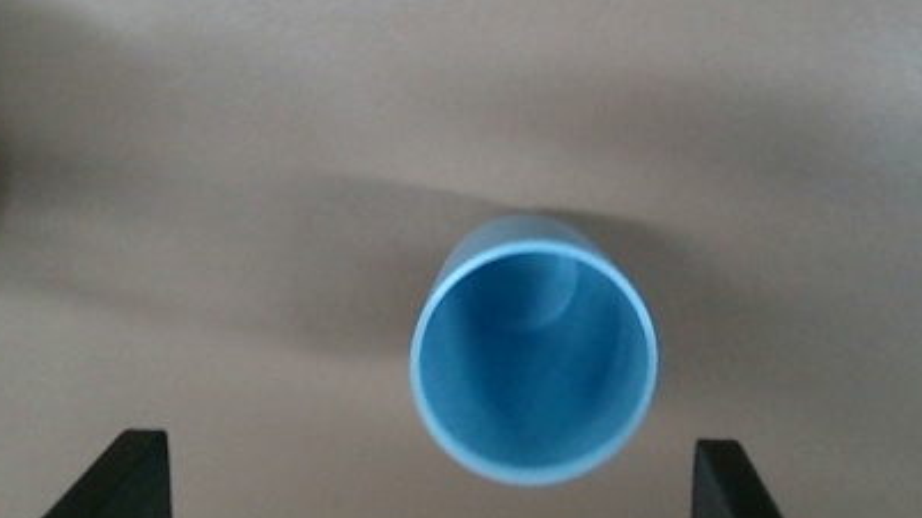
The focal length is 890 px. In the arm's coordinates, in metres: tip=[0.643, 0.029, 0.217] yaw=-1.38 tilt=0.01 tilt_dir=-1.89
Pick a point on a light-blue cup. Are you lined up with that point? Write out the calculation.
Light-blue cup: pixel (535, 354)
Where the gripper would land: (460, 248)
Error right in the picture ≈ 0.030 m
Error up in the picture ≈ -0.043 m
Picture right, in the arm's axes = (cos(yaw), sin(yaw)) = (cos(-1.38), sin(-1.38)) = (0.190, -0.982)
Picture up, in the arm's axes = (-sin(yaw), cos(yaw)) = (0.982, 0.190)
Move = error right * picture right + error up * picture up = 0.030 * (0.190, -0.982) + (-0.043) * (0.982, 0.190) = (-0.037, -0.038) m
Target = tip + move = (0.643, 0.029) + (-0.037, -0.038) = (0.606, -0.009) m
Length of the move = sqrt((-0.037)^2 + (-0.038)^2) = 0.053 m
Lined up (within 0.02 m)? 0.053 >= 0.02, so no
